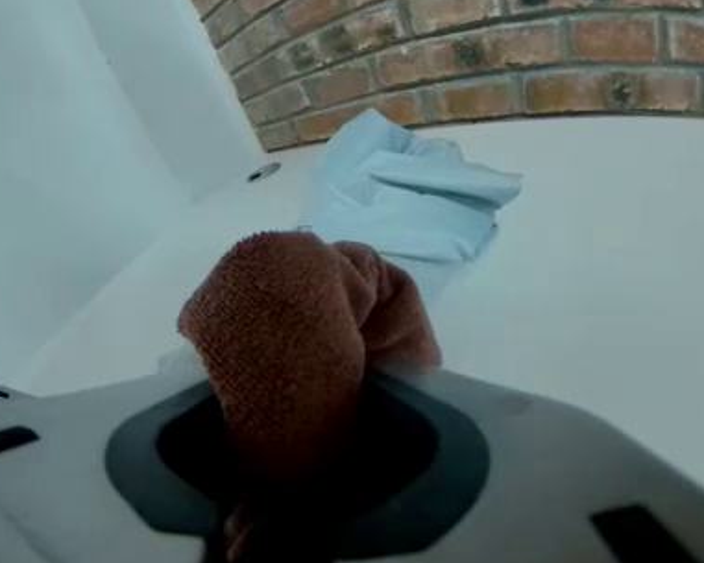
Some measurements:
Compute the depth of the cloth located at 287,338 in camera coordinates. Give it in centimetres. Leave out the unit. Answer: 7.0
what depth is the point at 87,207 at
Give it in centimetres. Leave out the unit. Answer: 30.4
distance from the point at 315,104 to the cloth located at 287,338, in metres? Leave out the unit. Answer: 0.462
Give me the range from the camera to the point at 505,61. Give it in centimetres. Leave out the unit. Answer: 25.9
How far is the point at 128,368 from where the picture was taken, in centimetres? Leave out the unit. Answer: 21.7
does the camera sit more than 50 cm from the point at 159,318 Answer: nope
